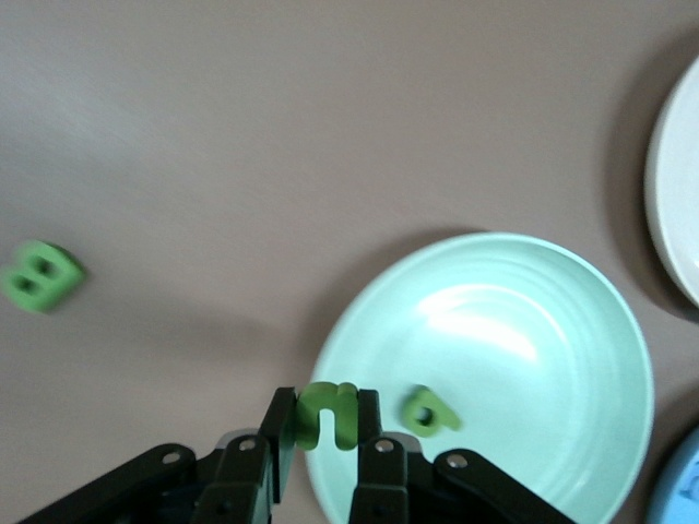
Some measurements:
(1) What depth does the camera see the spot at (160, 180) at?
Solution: Its depth is about 21.5 cm.
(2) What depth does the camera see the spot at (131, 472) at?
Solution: Its depth is about 10.4 cm.
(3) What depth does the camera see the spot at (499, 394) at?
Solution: Its depth is about 25.2 cm.
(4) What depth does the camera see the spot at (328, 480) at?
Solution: Its depth is about 21.7 cm.
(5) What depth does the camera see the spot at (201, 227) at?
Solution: Its depth is about 22.0 cm.
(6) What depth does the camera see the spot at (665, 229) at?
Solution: Its depth is about 24.7 cm.
